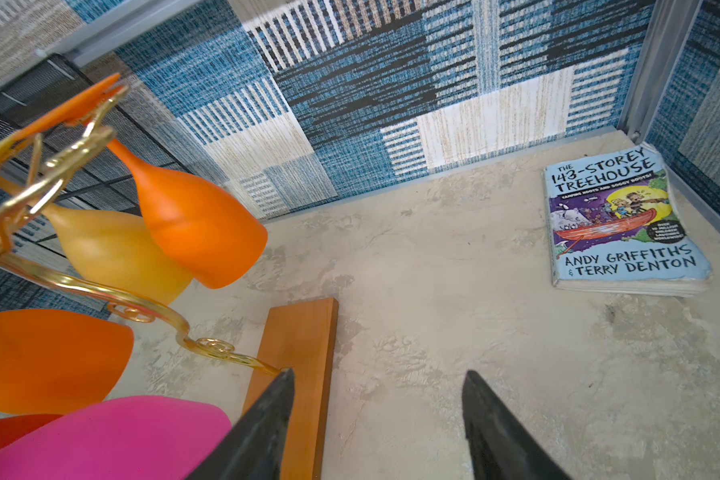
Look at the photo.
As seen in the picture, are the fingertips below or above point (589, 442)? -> Above.
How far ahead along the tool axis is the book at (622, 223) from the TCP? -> ~24.3 centimetres.
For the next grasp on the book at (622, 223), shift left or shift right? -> Right.
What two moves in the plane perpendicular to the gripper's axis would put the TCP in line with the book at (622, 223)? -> Right by 29.7 centimetres / down by 4.7 centimetres.
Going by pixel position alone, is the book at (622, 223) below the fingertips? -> No.
